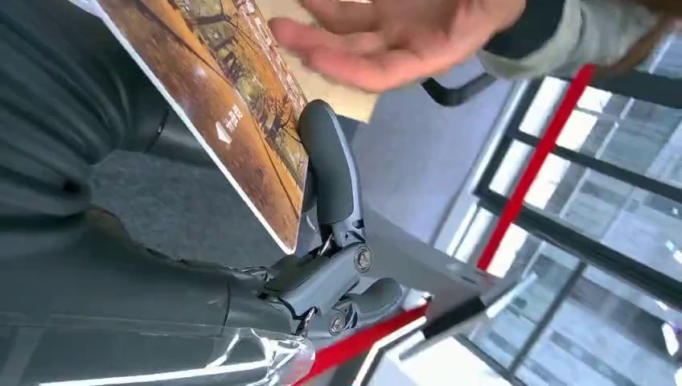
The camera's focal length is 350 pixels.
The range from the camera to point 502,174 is 11.1 ft.
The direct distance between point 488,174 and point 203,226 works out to 9.3 ft.
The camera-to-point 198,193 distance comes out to 4.4 ft.
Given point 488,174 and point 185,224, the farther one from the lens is point 488,174.
